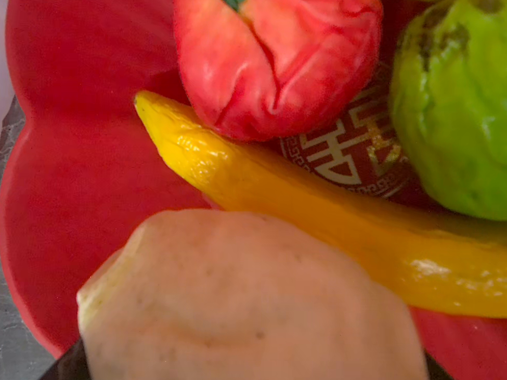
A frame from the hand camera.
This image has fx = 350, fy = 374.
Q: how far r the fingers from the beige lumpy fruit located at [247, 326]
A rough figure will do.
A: About 32 millimetres.
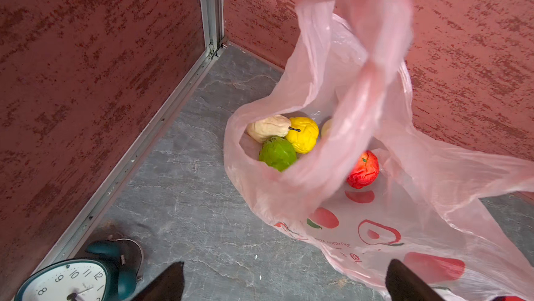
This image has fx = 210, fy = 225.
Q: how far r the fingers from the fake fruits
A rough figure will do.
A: About 301 millimetres.
